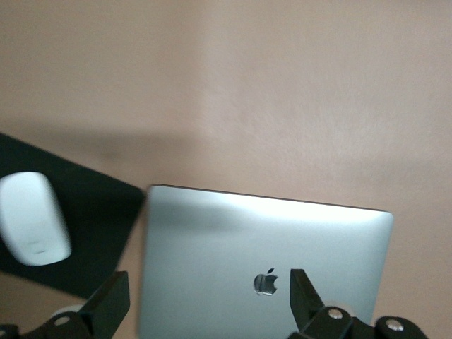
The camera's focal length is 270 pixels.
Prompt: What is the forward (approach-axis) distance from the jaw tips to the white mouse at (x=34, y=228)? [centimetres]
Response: About 13.9 centimetres.

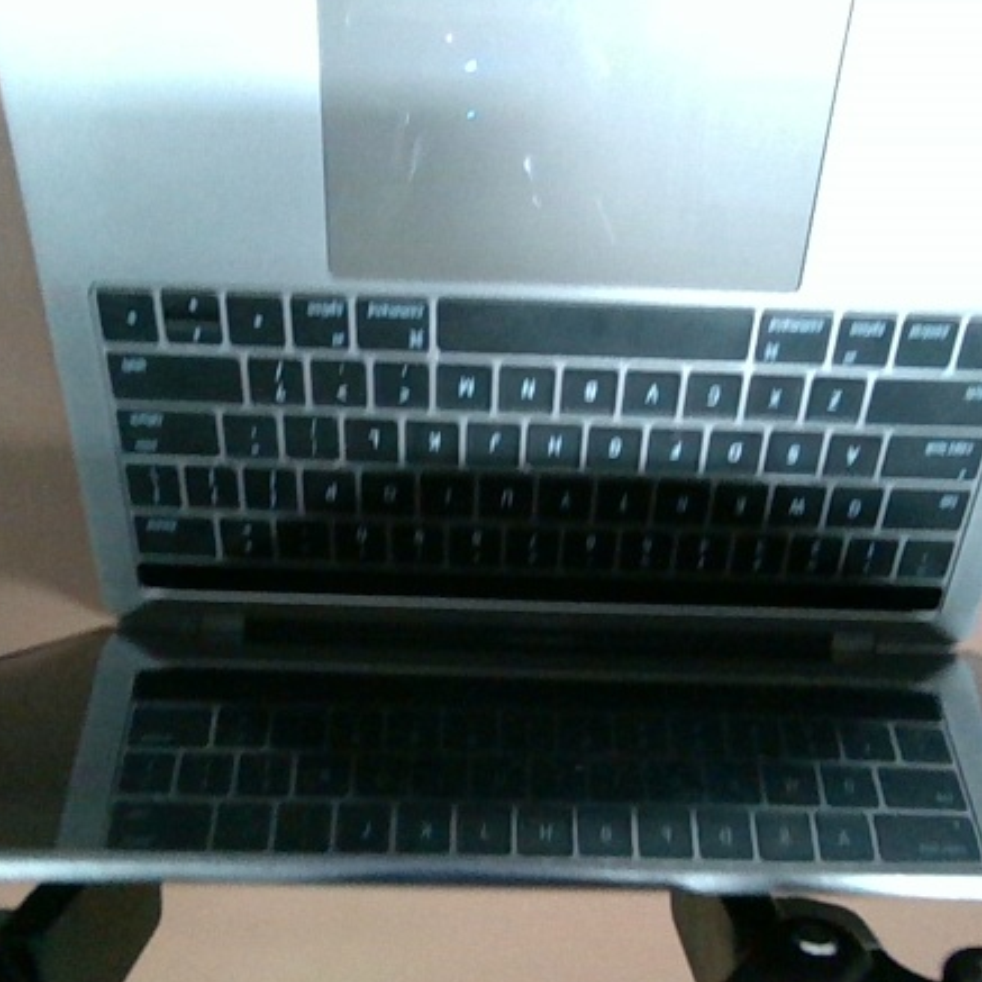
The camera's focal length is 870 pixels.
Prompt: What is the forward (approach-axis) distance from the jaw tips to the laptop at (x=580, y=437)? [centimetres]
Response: About 11.1 centimetres.

